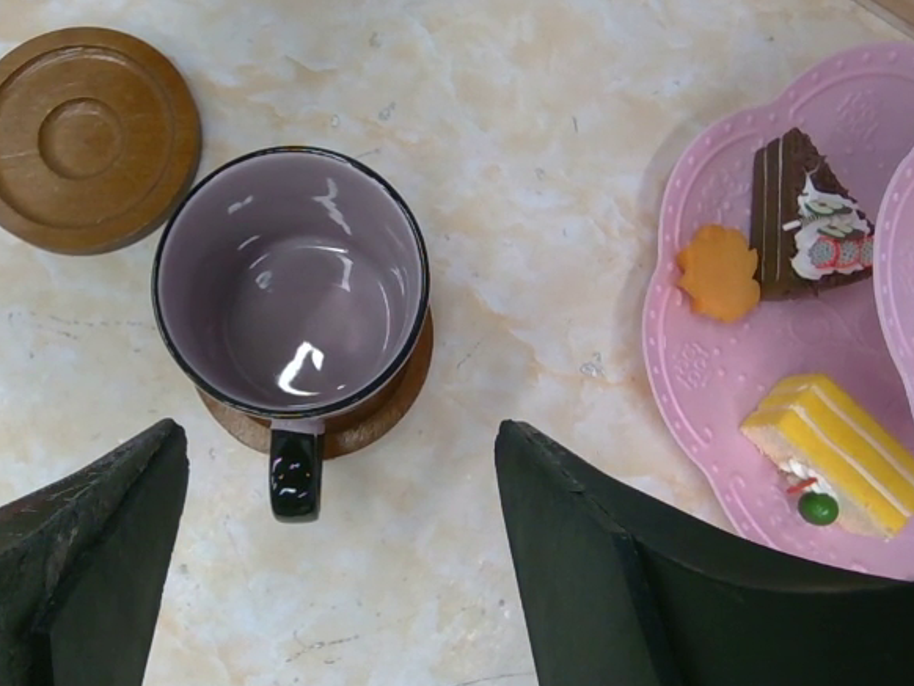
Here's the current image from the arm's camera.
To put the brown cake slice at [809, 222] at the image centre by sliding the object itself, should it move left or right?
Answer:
left
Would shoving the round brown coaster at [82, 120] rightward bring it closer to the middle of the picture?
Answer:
yes
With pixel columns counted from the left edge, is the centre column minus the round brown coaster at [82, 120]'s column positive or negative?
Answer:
positive
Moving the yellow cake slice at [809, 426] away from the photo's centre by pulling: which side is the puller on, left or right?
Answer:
right
